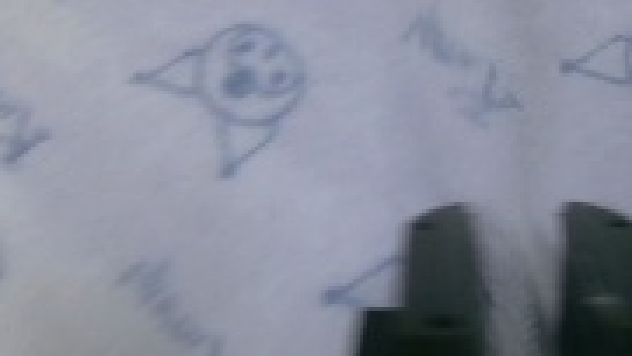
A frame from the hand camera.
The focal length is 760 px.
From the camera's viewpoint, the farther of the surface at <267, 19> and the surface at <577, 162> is the surface at <267, 19>.
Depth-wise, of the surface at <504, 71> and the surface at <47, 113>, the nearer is the surface at <504, 71>.
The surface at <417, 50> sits 140 mm from the camera.
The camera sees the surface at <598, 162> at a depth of 111 mm.
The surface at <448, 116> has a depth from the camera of 127 mm.
